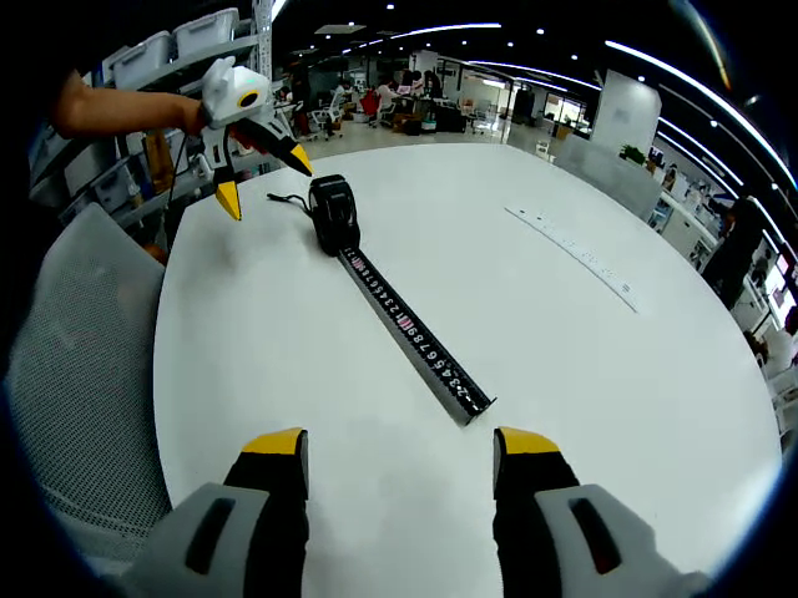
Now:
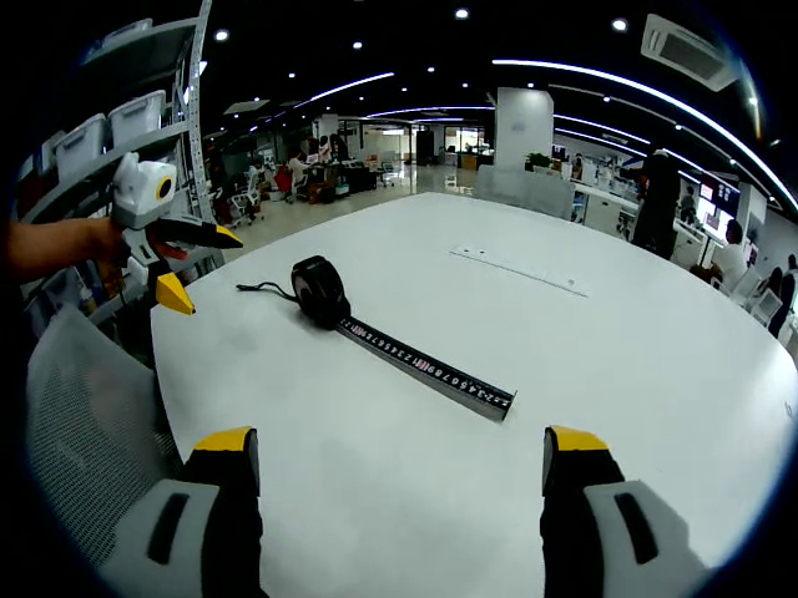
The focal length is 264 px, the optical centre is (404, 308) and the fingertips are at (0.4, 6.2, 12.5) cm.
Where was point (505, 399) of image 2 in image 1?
[479, 402]
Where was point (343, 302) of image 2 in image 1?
[354, 228]
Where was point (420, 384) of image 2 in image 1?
[396, 345]
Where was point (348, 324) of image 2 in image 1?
[351, 254]
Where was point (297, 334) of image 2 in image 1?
[300, 253]
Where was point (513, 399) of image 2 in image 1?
[488, 405]
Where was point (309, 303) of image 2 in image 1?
[317, 222]
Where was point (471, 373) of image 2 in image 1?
[455, 354]
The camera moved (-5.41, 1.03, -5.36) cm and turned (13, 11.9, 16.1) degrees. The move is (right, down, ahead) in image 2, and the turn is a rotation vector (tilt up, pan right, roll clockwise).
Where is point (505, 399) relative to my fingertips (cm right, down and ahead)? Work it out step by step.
Same point in image 1: (479, 402)
Lens distortion: too large to triangulate
Depth by eye ≈ 22.8 cm
Right of the camera ≈ 9.7 cm
Down from the camera ≈ 8.6 cm
Offset = (right, down, depth) − fingertips = (9.7, 8.6, 22.8) − (0.4, 6.2, 12.5) = (9.3, 2.4, 10.3) cm
Between the fingers? no
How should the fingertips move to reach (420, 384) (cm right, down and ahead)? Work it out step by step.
Same point in image 1: (396, 345)
Lens distortion: small
With the camera's turn undone = (396, 345) rotated by (-13, -11.9, -16.1) degrees = (359, 419)
Parallax in x = 359 − 420 = -61 px
Pixels from centre = 359 − 404 = -45 px
Depth = (focal length × move right − pixels from centre × move ahead) ÷ parallax = (264 × (-5.41) − (-45) × (-5.36)) ÷ (-61) = (-1428.24 − 241.2) ÷ (-61) = -1669.44 ÷ (-61) = 27.4 cm
Right of the camera ≈ 1.8 cm
Down from the camera ≈ 8.1 cm
Offset = (right, down, depth) − fingertips = (1.8, 8.1, 27.4) − (0.4, 6.2, 12.5) = (1.4, 1.9, 14.9) cm
Between the fingers? no
